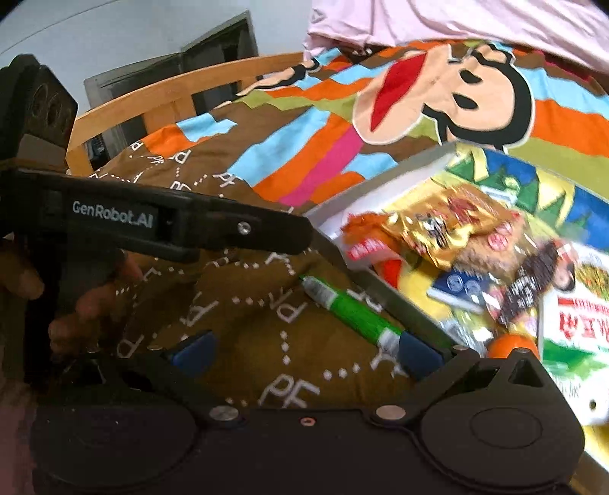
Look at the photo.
Of the point at (349, 361) and the point at (94, 253), the more distant from the viewpoint is the point at (349, 361).
The range from the camera to the point at (362, 366) is 16.1 cm.
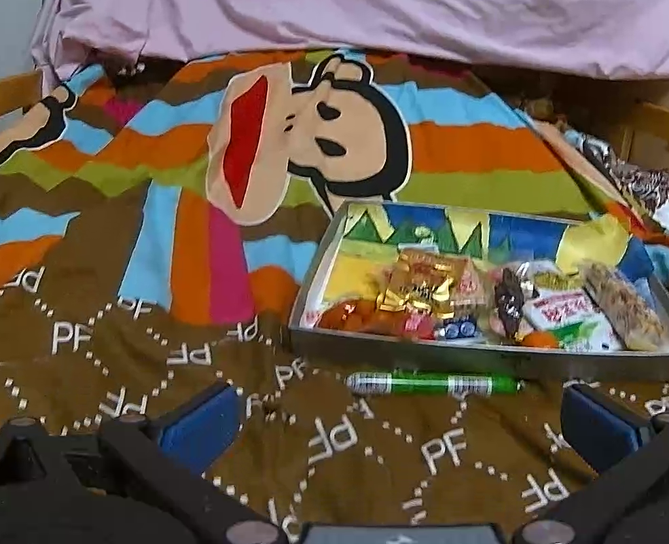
Of the point at (78, 428) and the point at (221, 369), the more distant from the viewpoint is the point at (221, 369).
The range from the camera to the point at (24, 392) is 25.8 cm.
